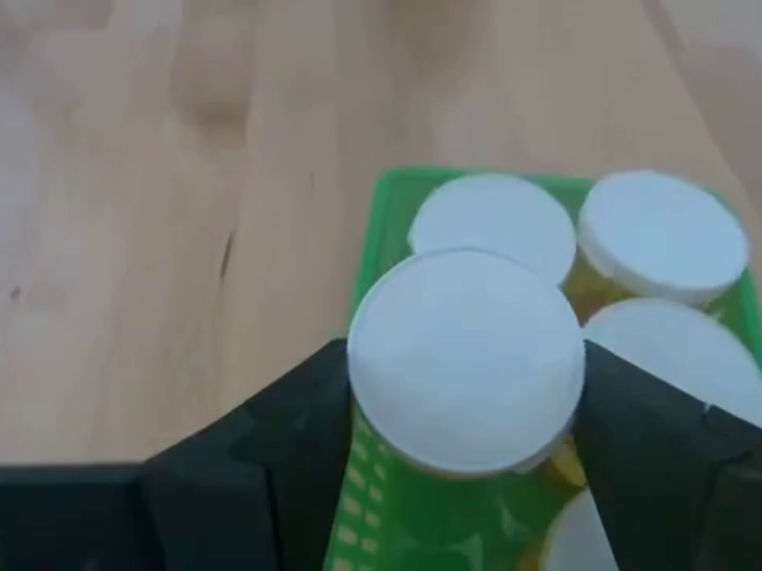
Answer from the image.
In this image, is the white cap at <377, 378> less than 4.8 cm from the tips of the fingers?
Yes.
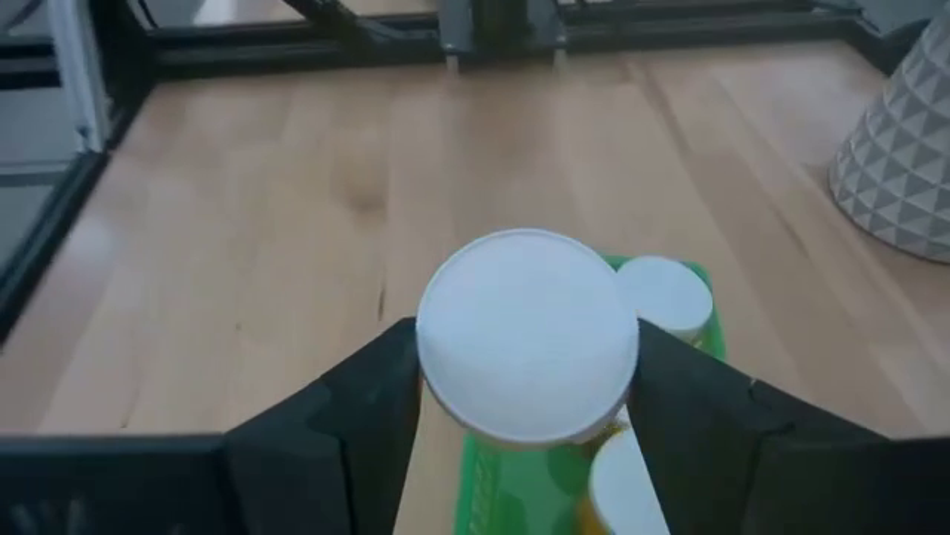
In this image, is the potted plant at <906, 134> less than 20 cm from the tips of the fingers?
No.
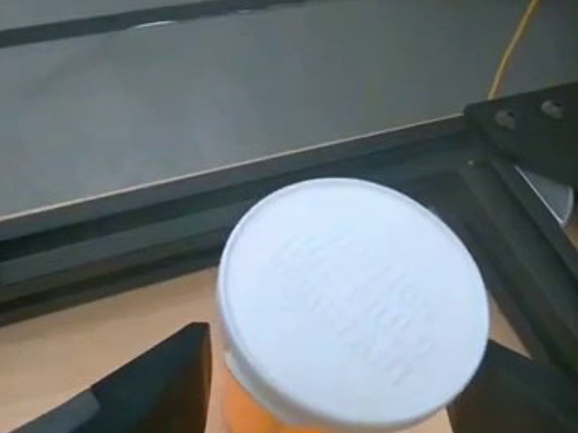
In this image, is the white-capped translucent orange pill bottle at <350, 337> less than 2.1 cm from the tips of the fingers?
No.
